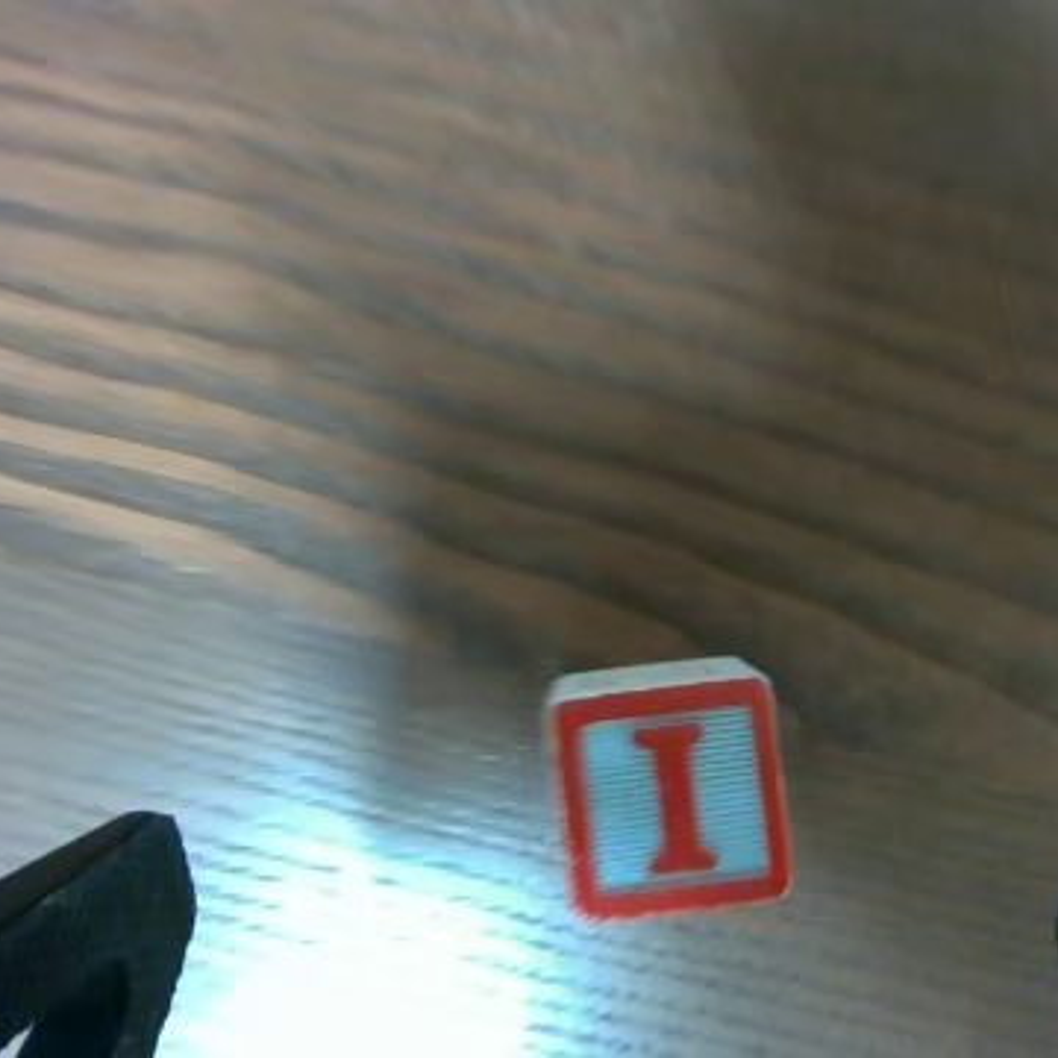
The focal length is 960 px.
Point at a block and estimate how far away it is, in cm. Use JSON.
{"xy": [674, 806], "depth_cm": 12.5}
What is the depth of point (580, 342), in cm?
16.0
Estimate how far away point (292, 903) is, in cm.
15.3
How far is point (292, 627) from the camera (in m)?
0.155
